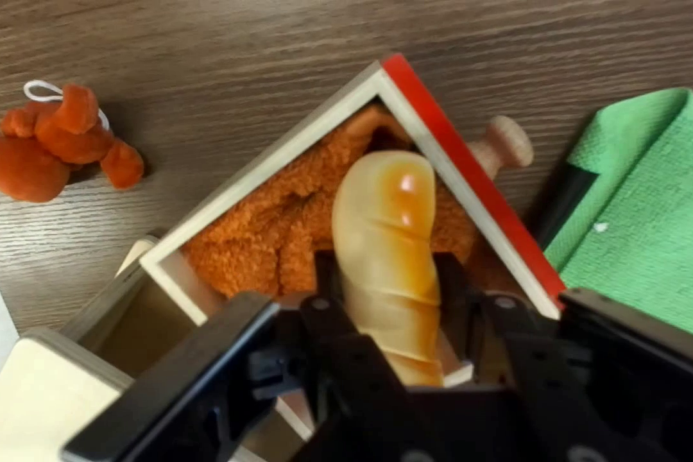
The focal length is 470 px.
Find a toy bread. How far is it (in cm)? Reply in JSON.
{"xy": [385, 212], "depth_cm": 14.2}
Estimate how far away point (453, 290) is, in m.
0.14
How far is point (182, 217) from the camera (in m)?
0.27
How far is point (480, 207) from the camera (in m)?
0.17
